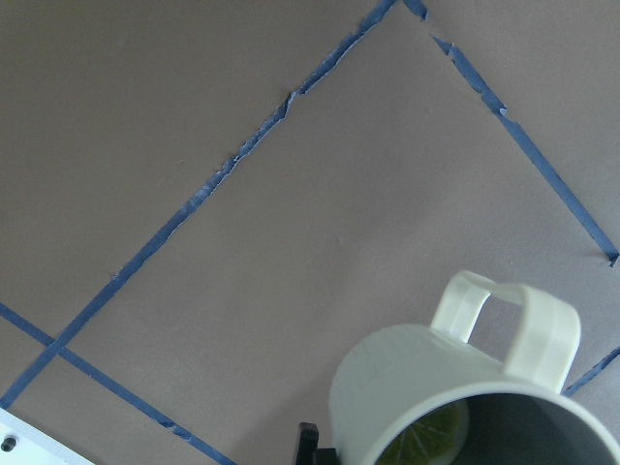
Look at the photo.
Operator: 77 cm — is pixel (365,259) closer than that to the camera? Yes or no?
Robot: Yes.
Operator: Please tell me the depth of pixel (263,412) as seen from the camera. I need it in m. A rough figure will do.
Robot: Roughly 0.42 m.
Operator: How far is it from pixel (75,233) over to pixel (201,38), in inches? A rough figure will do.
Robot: Roughly 7 in.
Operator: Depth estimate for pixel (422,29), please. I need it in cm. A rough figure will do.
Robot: Roughly 33 cm.
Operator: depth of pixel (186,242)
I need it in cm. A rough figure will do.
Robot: Roughly 36 cm.
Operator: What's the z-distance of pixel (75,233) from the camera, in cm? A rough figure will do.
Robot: Roughly 35 cm.
